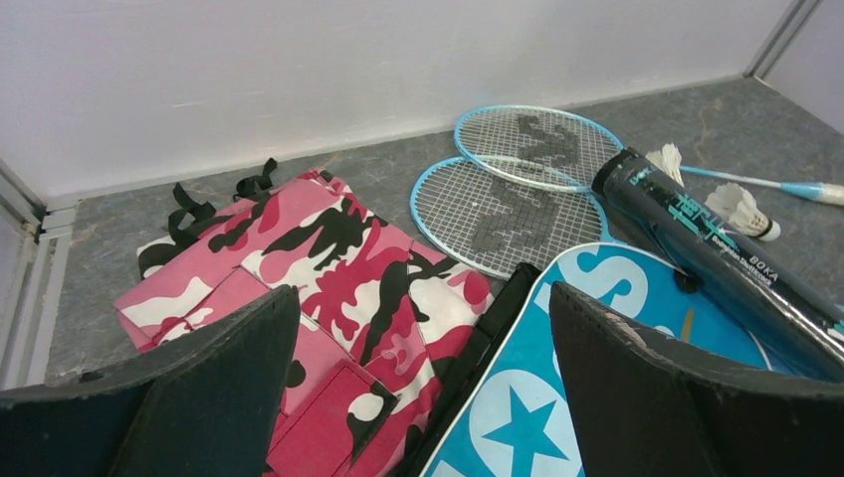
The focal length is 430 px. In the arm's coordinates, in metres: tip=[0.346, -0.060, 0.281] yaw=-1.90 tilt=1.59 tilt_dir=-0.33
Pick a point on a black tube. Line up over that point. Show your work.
Black tube: at (763, 295)
Spot straight below the gripper: (420, 474)
Offset right in the image ≈ 0.319 m
Offset up in the image ≈ 0.133 m
Image right, in the arm's axes = (cos(yaw), sin(yaw)) = (cos(-1.90), sin(-1.90)) = (-0.323, -0.946)
Image up, in the arm's axes = (-sin(yaw), cos(yaw)) = (0.946, -0.323)
Move = offset right * image right + offset up * image up = 0.319 * (-0.323, -0.946) + 0.133 * (0.946, -0.323) = (0.023, -0.345) m
New position = tip + move = (0.346, -0.060) + (0.023, -0.345) = (0.369, -0.405) m
Length of the move = sqrt(0.023^2 + (-0.345)^2) = 0.346 m
Lined up before moving (within 0.02 m)? 0.346 >= 0.02, so no
